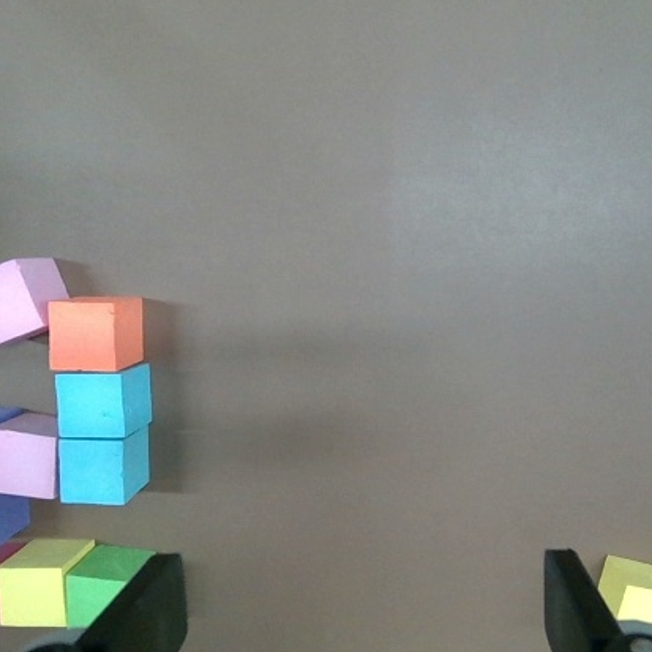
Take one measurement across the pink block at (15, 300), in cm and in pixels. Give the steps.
Real size: about 6.6 cm
Edges: (0, 263), (29, 335)
Size in the image = sqrt((29 - 0)^2 + (335 - 263)^2) = 78 px
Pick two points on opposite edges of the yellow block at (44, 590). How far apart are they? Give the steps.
Real size: about 8.3 cm
Edges: (44, 539), (44, 625)
Size in the image = 625 - 539 = 86 px
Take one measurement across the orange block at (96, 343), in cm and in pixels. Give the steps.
Real size: about 6.6 cm
Edges: (96, 297), (96, 371)
Size in the image = 371 - 297 = 74 px
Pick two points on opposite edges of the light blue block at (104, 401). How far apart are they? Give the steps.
Real size: about 5.9 cm
Edges: (102, 372), (107, 437)
Size in the image = sqrt((107 - 102)^2 + (437 - 372)^2) = 65 px
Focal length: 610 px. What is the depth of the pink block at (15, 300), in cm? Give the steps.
Depth = focal length * real size / size in the image = 610 * 6.6 / 78 = 51.6 cm
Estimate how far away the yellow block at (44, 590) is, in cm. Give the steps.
Depth = focal length * real size / size in the image = 610 * 8.3 / 86 = 58.9 cm
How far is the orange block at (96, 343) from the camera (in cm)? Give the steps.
Depth = focal length * real size / size in the image = 610 * 6.6 / 74 = 54.4 cm
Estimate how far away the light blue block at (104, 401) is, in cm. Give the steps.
Depth = focal length * real size / size in the image = 610 * 5.9 / 65 = 55.4 cm
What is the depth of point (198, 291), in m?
0.59
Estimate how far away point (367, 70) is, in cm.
56.1
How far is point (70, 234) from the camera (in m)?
0.58
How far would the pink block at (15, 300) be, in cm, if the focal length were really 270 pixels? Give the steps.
Depth = focal length * real size / size in the image = 270 * 6.6 / 78 = 22.8 cm
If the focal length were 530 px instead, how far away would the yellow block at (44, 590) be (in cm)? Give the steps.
Depth = focal length * real size / size in the image = 530 * 8.3 / 86 = 51.2 cm
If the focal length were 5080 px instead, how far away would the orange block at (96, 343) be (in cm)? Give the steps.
Depth = focal length * real size / size in the image = 5080 * 6.6 / 74 = 453.1 cm
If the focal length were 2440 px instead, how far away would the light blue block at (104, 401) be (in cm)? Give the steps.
Depth = focal length * real size / size in the image = 2440 * 5.9 / 65 = 221.5 cm
